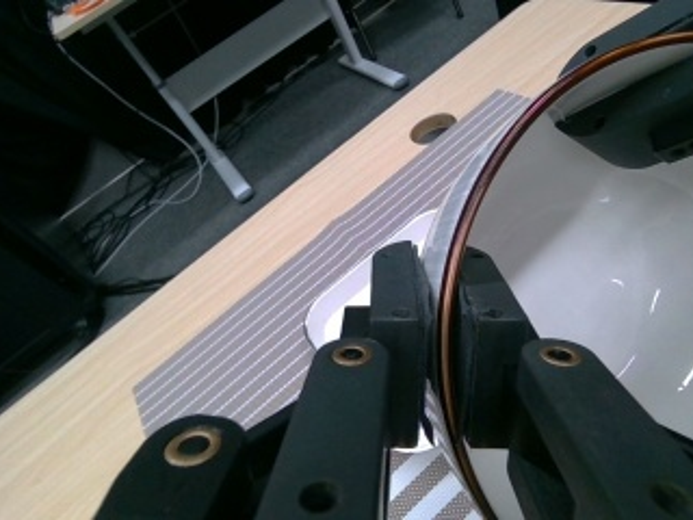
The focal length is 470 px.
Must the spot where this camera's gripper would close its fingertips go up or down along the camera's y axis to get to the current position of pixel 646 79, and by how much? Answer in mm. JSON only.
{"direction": "up", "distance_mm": 46}

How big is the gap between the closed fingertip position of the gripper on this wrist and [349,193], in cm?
36.3

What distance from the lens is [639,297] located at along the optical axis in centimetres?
13.5

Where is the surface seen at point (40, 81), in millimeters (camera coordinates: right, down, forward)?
(-1073, -629, 1743)

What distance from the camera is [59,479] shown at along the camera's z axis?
0.39 meters

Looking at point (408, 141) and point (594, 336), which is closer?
point (594, 336)

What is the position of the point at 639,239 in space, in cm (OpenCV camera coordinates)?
(8.7, -0.6, 13.1)

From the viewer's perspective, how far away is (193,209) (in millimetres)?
1919

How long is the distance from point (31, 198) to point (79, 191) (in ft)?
0.61

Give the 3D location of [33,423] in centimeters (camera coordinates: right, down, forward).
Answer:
(-28.1, 14.8, 44.7)

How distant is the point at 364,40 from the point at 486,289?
229.6 centimetres

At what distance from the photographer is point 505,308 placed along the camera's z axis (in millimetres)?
73

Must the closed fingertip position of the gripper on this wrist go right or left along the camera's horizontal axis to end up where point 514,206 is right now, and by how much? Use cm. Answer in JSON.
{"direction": "right", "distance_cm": 2.5}

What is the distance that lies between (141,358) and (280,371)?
158mm

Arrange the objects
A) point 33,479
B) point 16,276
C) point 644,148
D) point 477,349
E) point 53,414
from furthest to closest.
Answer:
point 16,276 > point 53,414 > point 33,479 > point 644,148 > point 477,349

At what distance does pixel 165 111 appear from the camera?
6.398 ft

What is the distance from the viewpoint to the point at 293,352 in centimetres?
36.7

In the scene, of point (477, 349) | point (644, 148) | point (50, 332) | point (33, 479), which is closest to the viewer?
point (477, 349)

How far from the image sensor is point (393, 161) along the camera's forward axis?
1.545 ft

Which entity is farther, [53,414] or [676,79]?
[53,414]

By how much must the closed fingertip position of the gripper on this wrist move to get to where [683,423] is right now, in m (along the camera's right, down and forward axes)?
(0.071, 0.036, 0.006)

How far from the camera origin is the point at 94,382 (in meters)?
0.45

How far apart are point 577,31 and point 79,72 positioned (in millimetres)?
1823

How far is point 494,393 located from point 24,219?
1743 mm

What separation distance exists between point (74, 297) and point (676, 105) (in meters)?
1.73

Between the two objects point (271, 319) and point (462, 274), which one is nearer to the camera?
point (462, 274)

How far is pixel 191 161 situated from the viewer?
2159mm
